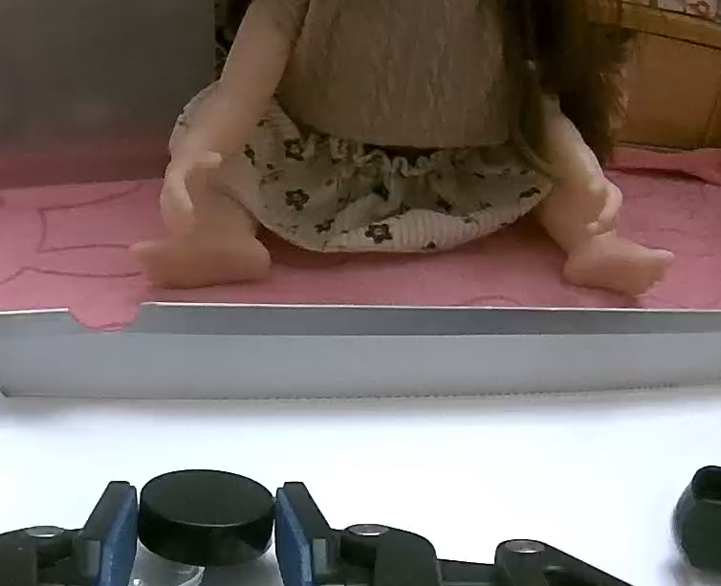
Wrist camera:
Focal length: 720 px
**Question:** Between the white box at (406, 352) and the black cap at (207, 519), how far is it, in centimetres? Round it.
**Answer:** approx. 9 centimetres

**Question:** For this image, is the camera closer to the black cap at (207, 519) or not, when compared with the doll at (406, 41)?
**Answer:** yes

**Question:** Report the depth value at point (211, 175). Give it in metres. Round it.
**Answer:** approx. 0.24 metres

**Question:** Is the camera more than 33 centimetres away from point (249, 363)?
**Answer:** no

